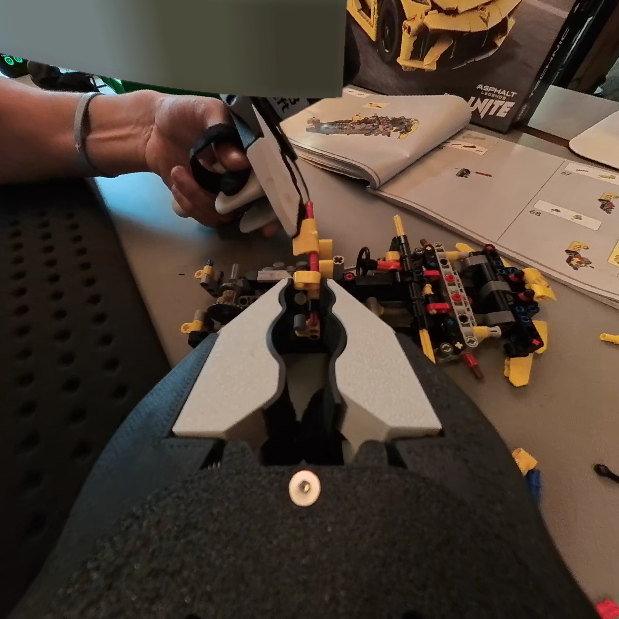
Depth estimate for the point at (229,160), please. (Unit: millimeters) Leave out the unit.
172
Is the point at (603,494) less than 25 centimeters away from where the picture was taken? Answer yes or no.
Yes.
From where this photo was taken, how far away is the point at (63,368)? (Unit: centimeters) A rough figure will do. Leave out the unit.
17
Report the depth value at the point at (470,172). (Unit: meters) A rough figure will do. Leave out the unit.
0.29
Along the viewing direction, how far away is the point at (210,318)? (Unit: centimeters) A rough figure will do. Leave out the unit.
18
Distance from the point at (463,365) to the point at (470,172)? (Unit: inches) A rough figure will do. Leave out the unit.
9
